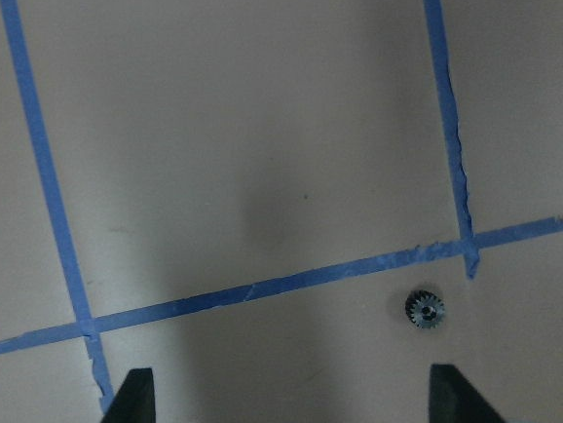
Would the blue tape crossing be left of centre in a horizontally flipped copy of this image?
yes
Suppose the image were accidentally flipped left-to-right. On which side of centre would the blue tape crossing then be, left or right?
left
